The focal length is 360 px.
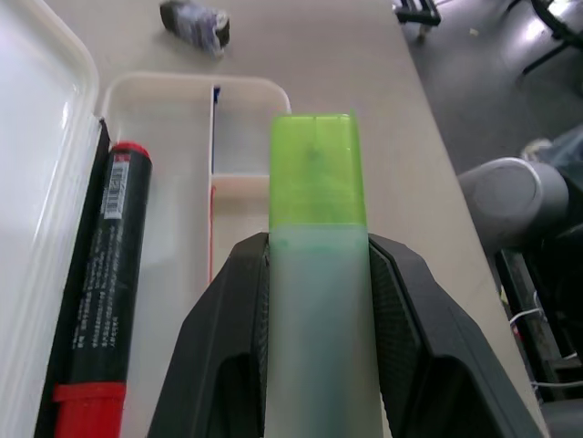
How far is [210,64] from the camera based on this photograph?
21.0cm

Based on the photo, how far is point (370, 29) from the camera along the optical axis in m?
0.245

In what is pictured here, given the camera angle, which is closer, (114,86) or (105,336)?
(105,336)

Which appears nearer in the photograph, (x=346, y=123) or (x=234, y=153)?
(x=346, y=123)

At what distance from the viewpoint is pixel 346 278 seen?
0.277ft

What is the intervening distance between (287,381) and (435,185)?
0.468 ft

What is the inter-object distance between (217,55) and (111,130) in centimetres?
8.1

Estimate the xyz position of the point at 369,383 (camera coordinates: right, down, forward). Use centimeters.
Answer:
(1.8, 3.5, 7.8)

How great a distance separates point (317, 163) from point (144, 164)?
0.303 feet

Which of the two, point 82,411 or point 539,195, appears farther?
point 539,195

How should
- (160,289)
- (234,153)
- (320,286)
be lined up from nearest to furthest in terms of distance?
1. (320,286)
2. (160,289)
3. (234,153)

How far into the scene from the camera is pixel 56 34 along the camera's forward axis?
0.513 ft

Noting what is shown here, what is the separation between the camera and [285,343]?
0.081 meters

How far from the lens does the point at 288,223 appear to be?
0.090 metres

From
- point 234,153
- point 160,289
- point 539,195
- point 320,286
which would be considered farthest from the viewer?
point 539,195

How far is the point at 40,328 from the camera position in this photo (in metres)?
0.125

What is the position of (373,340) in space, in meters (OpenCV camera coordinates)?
(0.019, 0.027, 0.081)

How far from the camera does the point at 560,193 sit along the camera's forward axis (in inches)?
13.00

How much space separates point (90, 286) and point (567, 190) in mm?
396

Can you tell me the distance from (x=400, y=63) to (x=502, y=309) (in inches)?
6.40

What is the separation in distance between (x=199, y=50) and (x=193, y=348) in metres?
0.203

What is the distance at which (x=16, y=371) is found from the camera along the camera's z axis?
11.8 centimetres

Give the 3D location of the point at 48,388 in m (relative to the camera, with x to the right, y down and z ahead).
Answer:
(-0.077, 0.054, 0.116)
